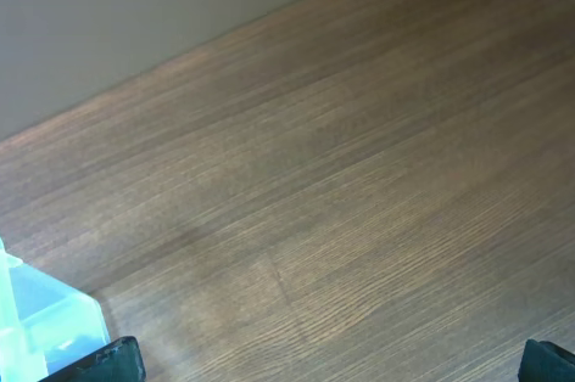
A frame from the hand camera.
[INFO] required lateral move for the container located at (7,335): left
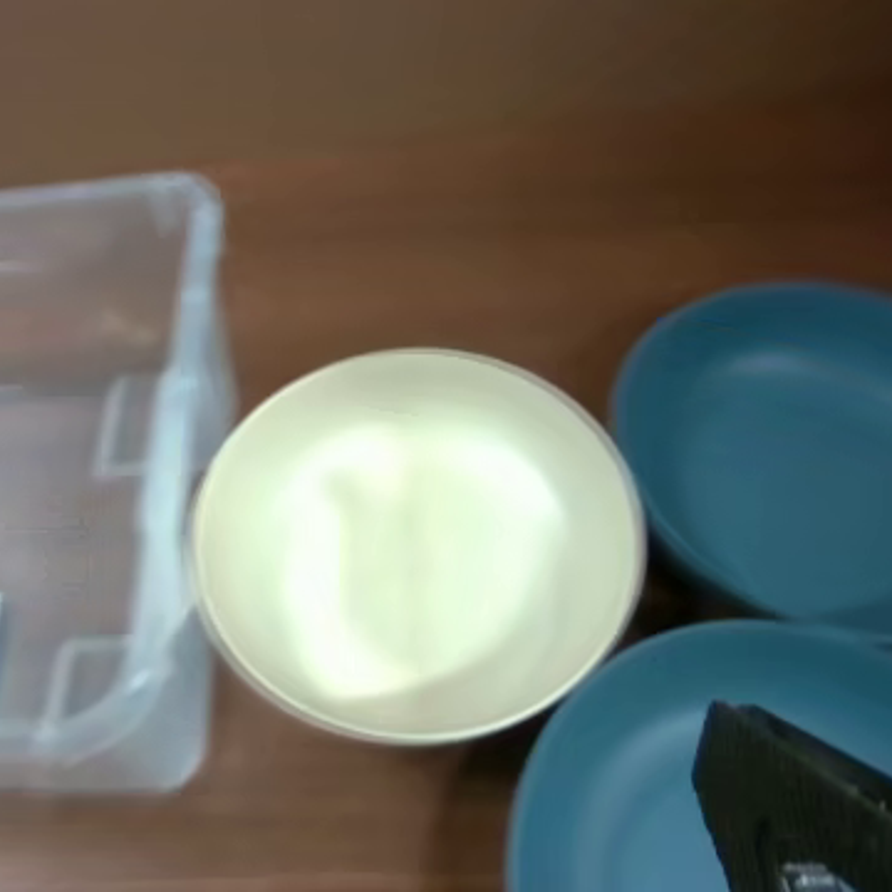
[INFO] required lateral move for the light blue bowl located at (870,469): right
